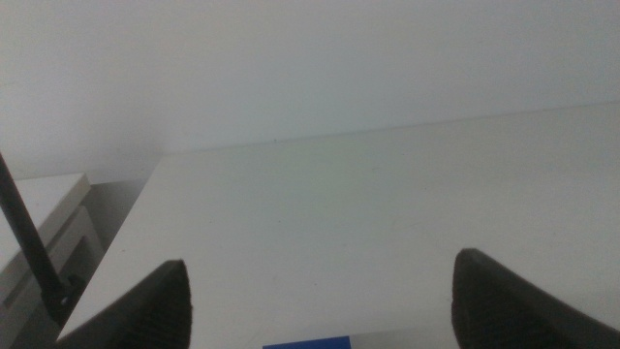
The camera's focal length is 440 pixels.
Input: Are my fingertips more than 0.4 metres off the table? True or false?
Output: false
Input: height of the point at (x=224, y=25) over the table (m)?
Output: 0.176
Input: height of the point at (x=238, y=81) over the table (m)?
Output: 0.101
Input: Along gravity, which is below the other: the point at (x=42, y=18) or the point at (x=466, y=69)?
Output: point at (x=466, y=69)
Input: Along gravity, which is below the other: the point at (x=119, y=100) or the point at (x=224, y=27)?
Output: point at (x=119, y=100)
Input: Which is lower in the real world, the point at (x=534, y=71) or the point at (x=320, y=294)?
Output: point at (x=320, y=294)
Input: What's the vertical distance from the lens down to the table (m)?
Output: 0.256
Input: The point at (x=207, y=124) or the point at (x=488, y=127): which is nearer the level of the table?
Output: point at (x=488, y=127)
